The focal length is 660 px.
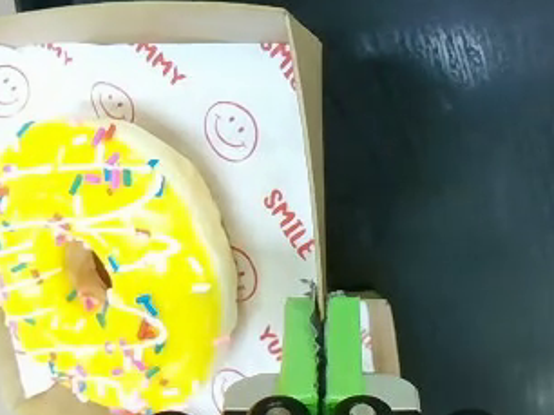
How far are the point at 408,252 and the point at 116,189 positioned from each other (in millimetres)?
180

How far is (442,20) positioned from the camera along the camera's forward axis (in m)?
0.277

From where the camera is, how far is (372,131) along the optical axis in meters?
0.297

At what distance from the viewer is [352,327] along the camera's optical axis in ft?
0.445

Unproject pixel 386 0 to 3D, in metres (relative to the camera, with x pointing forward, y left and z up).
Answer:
(0.279, -0.048, 0.091)

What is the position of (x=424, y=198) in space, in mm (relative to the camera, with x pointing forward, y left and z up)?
(302, -69, 4)

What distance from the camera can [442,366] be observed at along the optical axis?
0.327 meters

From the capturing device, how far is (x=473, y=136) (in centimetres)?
29.0

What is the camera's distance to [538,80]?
0.278 metres

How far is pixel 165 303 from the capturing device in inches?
6.72

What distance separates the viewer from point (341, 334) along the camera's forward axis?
0.133m

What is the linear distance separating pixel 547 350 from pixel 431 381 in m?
0.063

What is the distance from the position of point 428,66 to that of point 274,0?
0.248 ft

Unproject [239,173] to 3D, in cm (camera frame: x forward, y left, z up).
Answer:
(16.7, 0.9, 0.9)

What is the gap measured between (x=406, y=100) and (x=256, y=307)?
5.95 inches

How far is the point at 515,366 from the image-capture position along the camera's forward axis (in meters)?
0.322
